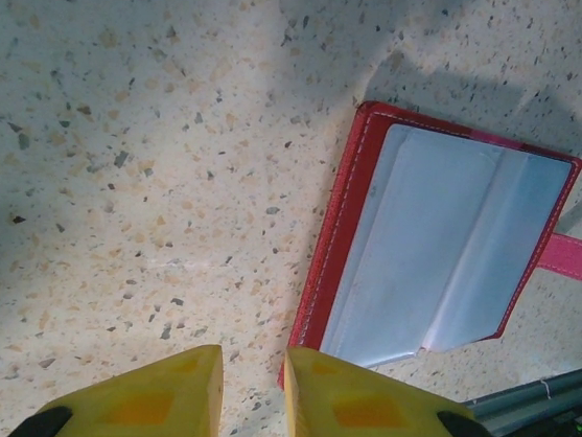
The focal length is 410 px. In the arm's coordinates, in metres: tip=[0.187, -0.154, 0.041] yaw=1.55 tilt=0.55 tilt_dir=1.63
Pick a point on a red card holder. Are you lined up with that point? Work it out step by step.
Red card holder: at (436, 251)
Going straight down, the gripper lands at: (194, 294)
Error right in the picture ~ 0.096 m
Error up in the picture ~ -0.008 m (measured in the arm's xy plane; from this camera angle, the point appears above the landing spot)
Picture right, in the arm's axes = (cos(yaw), sin(yaw)) = (cos(1.55), sin(1.55)) = (0.021, 1.000)
Picture up, in the arm's axes = (-sin(yaw), cos(yaw)) = (-1.000, 0.021)
Move = error right * picture right + error up * picture up = 0.096 * (0.021, 1.000) + (-0.008) * (-1.000, 0.021) = (0.010, 0.096) m
Goal = tip + move = (0.187, -0.154) + (0.010, 0.096) = (0.197, -0.058) m
Distance to move = sqrt(0.010**2 + 0.096**2) = 0.097 m
Lined up (within 0.02 m)? 0.097 >= 0.02, so no
